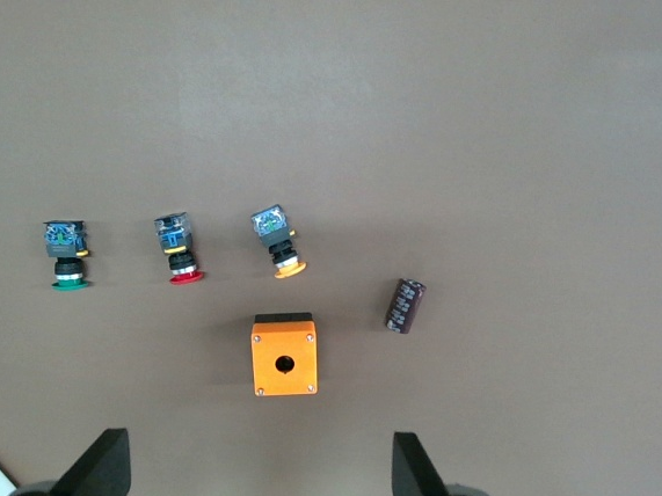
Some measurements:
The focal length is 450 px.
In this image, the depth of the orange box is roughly 50.2 centimetres.
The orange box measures 7.2 centimetres across.
